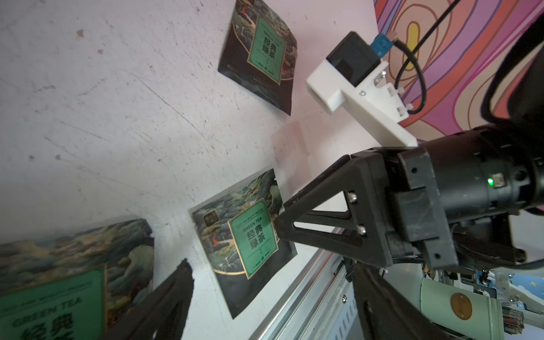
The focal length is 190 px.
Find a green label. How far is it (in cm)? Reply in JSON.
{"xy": [252, 229], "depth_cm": 15.9}
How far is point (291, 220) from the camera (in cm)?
14.6
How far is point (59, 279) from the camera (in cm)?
8.3
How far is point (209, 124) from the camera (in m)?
0.141
